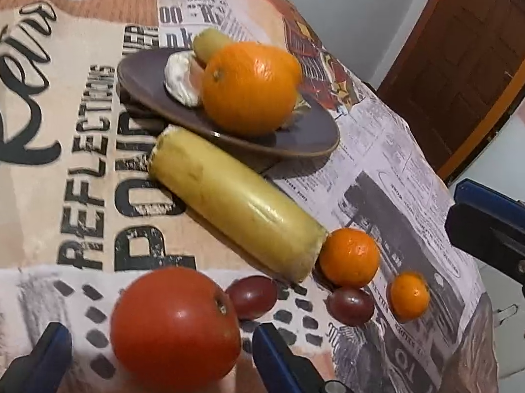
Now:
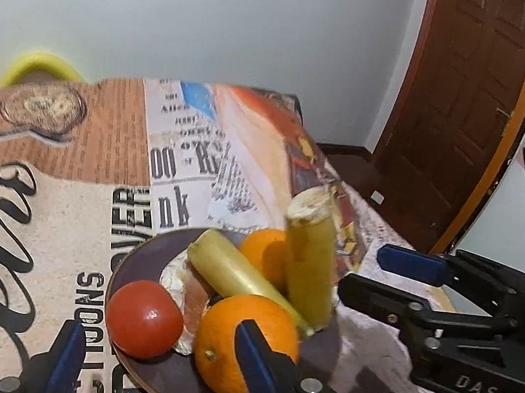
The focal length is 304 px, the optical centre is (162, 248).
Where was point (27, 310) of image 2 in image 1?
[41, 84]
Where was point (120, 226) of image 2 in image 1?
[131, 44]
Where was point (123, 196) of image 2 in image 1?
[134, 29]
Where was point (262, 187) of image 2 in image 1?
[261, 38]
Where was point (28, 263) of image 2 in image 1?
[45, 59]
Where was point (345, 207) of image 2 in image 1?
[339, 71]
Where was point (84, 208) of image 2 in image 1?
[99, 33]
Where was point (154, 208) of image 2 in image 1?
[161, 39]
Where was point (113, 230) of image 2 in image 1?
[124, 46]
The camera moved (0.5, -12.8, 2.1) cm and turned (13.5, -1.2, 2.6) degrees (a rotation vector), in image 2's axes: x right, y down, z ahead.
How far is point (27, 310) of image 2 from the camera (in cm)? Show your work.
Match in image 1: (41, 84)
Lens distortion: too large to triangulate
Depth ≈ 21.8 cm
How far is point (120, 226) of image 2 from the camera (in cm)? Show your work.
Match in image 1: (131, 44)
Lens distortion: too large to triangulate
Depth ≈ 29.8 cm
